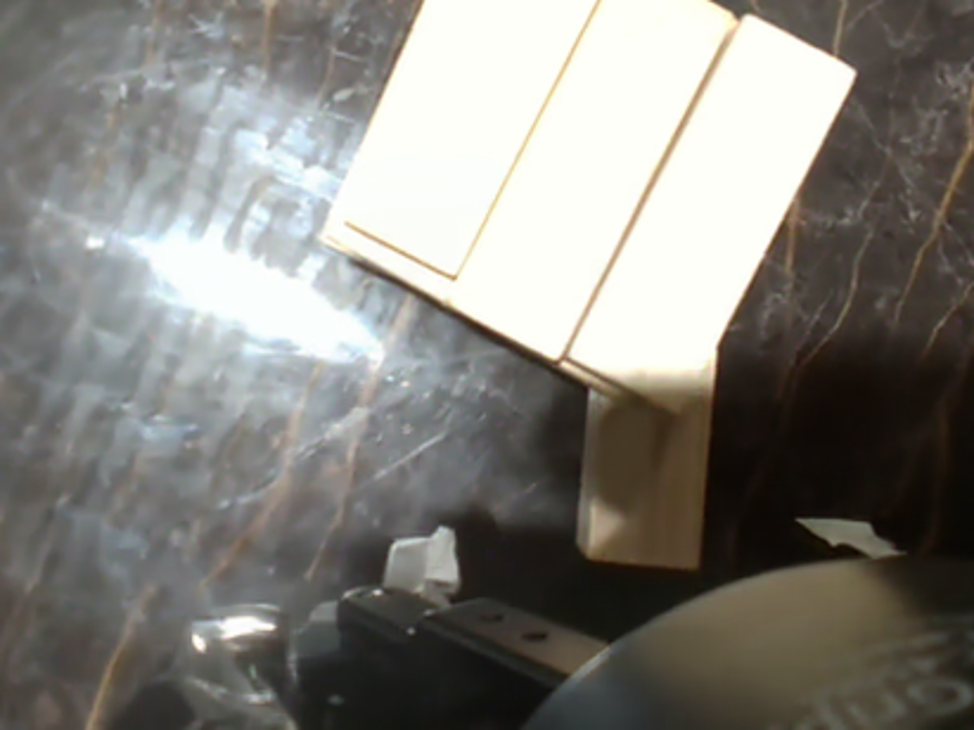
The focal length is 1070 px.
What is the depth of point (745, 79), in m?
0.21
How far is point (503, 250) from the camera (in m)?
0.21
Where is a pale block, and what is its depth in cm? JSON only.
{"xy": [652, 39], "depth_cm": 20.9}
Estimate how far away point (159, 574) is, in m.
0.27
